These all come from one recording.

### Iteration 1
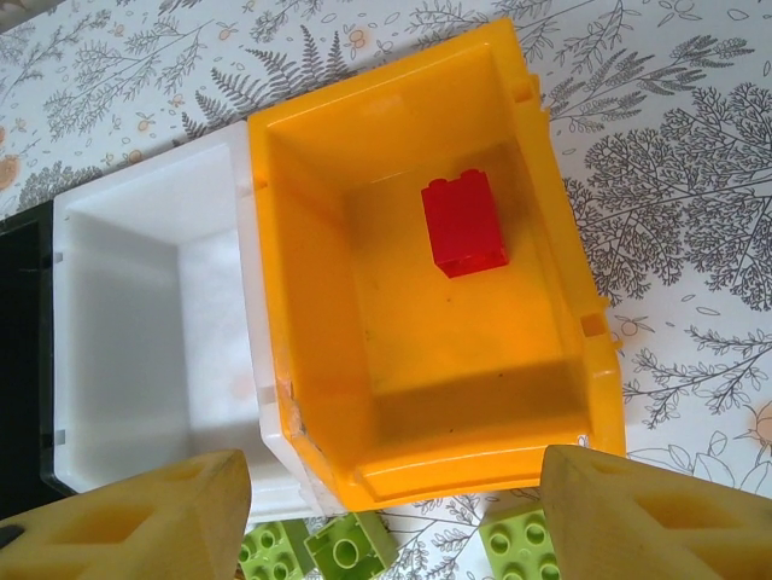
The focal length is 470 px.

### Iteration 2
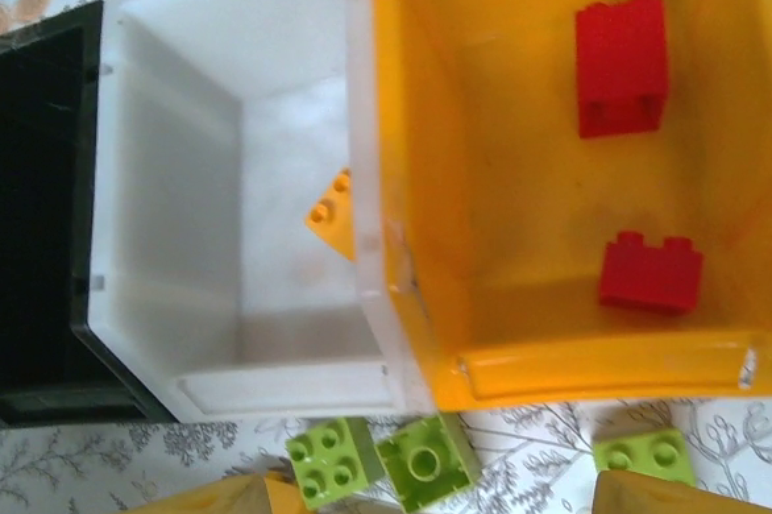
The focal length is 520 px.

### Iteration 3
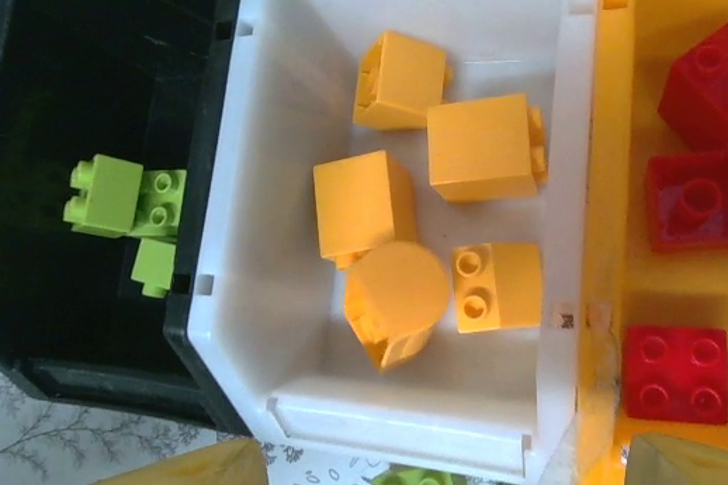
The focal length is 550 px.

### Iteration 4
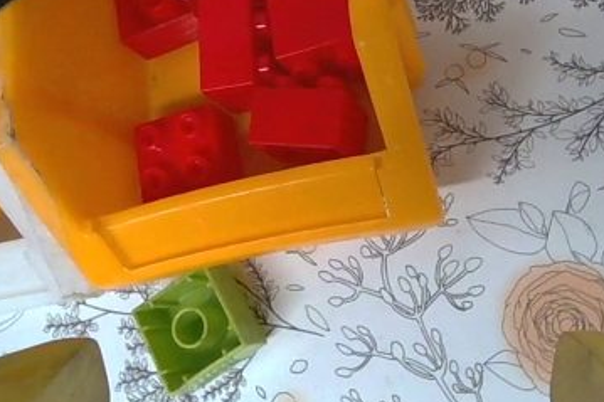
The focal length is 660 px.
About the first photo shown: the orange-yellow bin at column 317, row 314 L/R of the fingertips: Left.

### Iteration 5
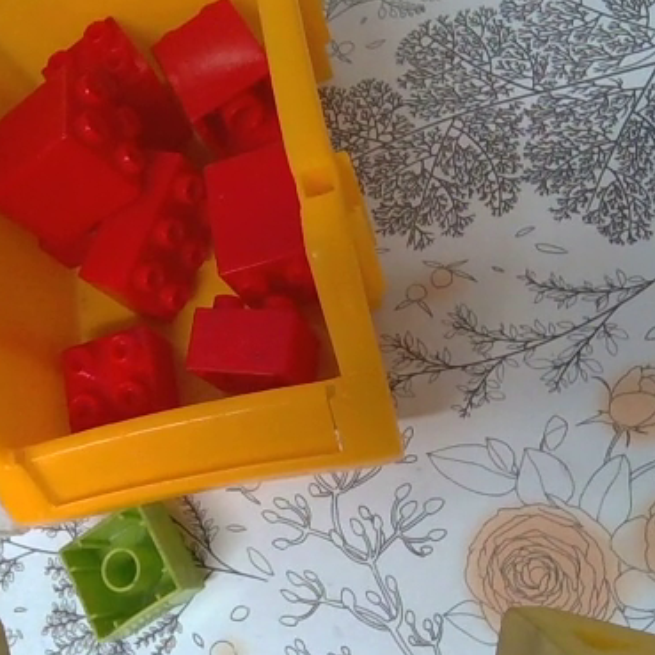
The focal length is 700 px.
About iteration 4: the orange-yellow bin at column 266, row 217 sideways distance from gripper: Left: 17 mm.
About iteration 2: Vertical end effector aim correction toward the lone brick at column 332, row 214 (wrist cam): Up.
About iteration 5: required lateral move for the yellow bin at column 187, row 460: Left.
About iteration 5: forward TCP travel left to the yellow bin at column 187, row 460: 98 mm.
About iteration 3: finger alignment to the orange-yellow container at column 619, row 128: Right: 47 mm, up: 40 mm.
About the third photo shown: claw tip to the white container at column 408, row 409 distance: 98 mm.
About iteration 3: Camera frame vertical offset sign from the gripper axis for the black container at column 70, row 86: Up.
